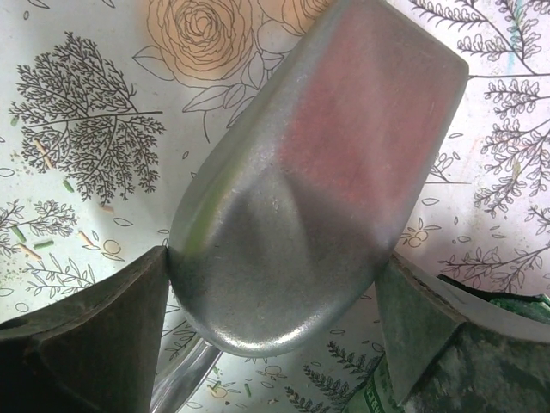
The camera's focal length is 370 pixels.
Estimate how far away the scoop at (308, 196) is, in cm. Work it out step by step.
True span ≈ 13.0 cm
Edges: (199, 333), (434, 39)
Span in pixels = sqrt((434 - 199)^2 + (333 - 39)^2) = 376 px
Depth = focal length * true span / span in pixels = 370 * 13.0 / 376 = 12.8 cm
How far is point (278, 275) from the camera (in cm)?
12.7
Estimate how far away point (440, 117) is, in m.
0.129
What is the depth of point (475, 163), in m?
0.142
